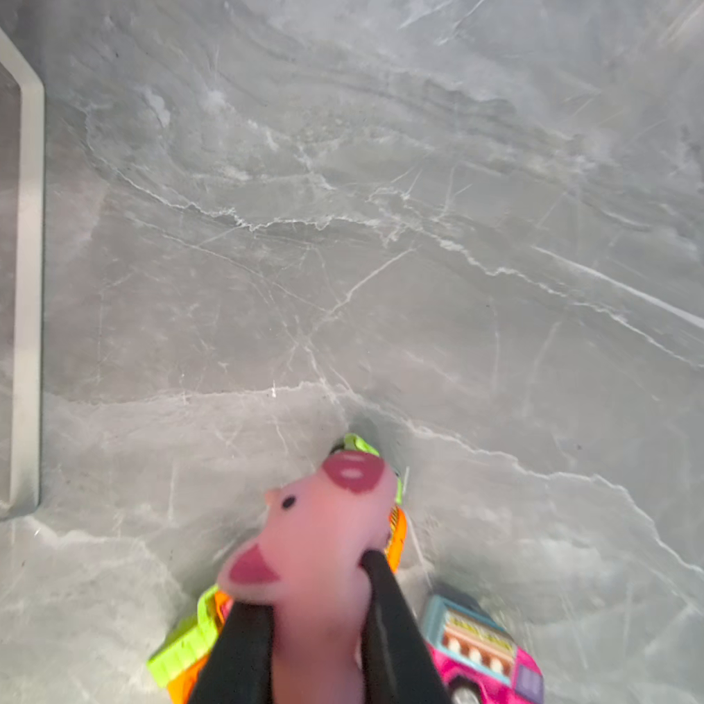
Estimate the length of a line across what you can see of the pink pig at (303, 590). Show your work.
True span: about 2.7 cm
Edge pixels: (218, 577), (369, 601)
Apparent span = sqrt((369 - 218)^2 + (601 - 577)^2) = 153 px
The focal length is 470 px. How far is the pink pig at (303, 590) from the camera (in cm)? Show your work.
Depth = focal length * true span / apparent span = 470 * 2.7 / 153 = 8.3 cm
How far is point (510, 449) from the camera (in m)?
0.22
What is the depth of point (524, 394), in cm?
22.2
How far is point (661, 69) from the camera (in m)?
0.27
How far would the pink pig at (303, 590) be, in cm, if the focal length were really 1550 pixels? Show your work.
Depth = focal length * true span / apparent span = 1550 * 2.7 / 153 = 27.4 cm
